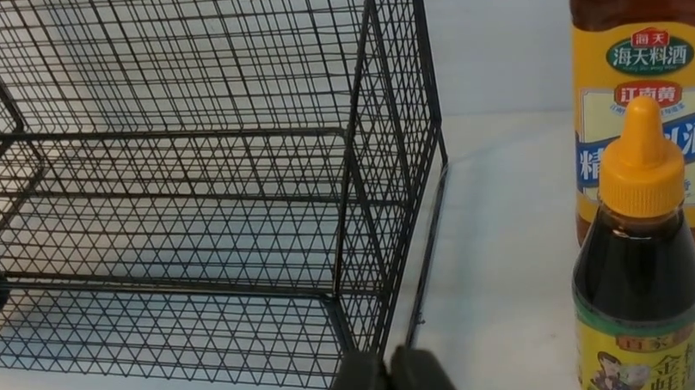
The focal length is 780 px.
<question>Need the farther of the point at (14, 245) and the point at (81, 330) from the camera. Tell me briefly.</question>
<answer>The point at (14, 245) is deeper.</answer>
<question>The point at (70, 381) — depth? Measure in centimetres. Tell me briefly.</question>
<answer>49.8 cm from the camera.</answer>
<question>Is the point at (303, 363) less than 22 cm from the camera?</question>
<answer>no</answer>
<question>Pick the farther one: the point at (297, 191) or the point at (88, 388). Tell me briefly.</question>
<answer>I think the point at (297, 191).</answer>
<question>camera to the point at (148, 198) distance pls
Measure in centimetres. Tell me briefly.</question>
<answer>Its depth is about 60.8 cm.</answer>
